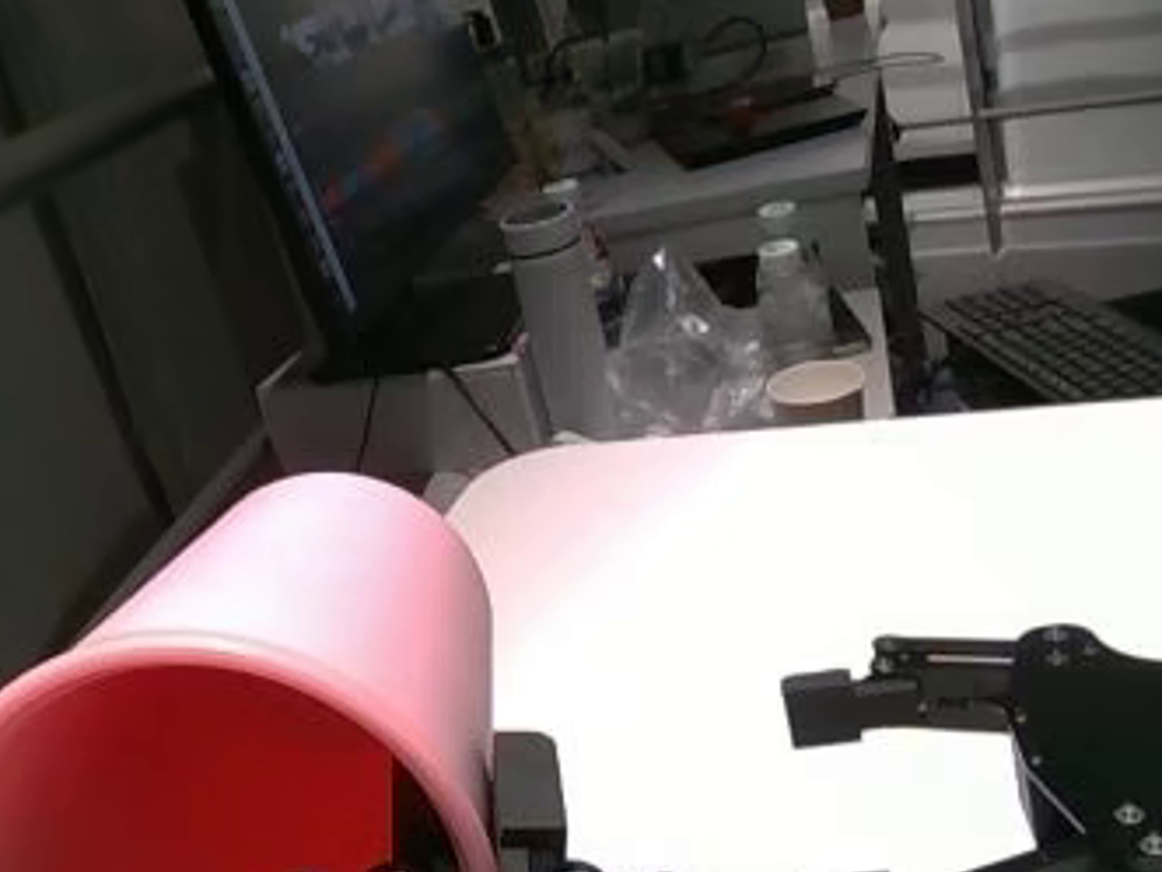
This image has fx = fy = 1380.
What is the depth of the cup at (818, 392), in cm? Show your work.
Actual span ≈ 7.0 cm
Edge pixels: (768, 392), (862, 392)
Span in pixels = 862 - 768 = 94 px
Distance from the camera = focal length * actual span / span in pixels = 1380 * 7.0 / 94 = 102.8 cm
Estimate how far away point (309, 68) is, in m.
1.103
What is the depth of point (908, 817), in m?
0.465
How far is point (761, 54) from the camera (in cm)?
222.7
